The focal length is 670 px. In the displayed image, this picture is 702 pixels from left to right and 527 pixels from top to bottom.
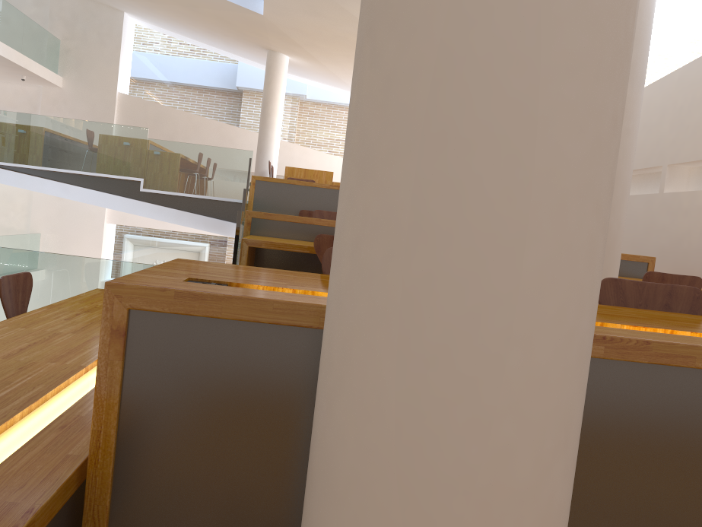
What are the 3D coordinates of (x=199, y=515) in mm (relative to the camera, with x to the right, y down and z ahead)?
(-306, 509, 1362)

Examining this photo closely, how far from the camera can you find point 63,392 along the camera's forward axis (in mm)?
1895

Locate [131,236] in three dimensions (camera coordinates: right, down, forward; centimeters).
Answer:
(-487, -59, 1487)

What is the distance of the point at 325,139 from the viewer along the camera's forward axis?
1503 cm

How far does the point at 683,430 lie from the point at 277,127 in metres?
12.1

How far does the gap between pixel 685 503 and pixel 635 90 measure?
9.06 ft

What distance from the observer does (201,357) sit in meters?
1.34

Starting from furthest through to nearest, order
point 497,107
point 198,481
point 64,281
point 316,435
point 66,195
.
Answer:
1. point 66,195
2. point 64,281
3. point 198,481
4. point 316,435
5. point 497,107

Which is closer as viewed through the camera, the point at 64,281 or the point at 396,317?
the point at 396,317

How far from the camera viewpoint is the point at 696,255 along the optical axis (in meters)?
5.67

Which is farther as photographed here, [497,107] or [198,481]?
[198,481]

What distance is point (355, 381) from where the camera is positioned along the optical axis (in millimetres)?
976

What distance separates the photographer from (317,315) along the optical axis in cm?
134

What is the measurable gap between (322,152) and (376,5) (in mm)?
13986

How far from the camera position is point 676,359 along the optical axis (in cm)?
140

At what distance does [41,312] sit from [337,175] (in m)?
12.1

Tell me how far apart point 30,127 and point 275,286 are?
987 centimetres

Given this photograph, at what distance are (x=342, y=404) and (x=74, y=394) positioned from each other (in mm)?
1191

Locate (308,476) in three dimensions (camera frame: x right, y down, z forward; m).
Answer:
(-0.07, 0.35, 1.10)

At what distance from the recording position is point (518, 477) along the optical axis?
930 millimetres

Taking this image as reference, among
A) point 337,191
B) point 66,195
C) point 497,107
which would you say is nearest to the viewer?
point 497,107

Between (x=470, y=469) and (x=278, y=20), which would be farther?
(x=278, y=20)

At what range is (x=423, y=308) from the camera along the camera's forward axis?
36.1 inches
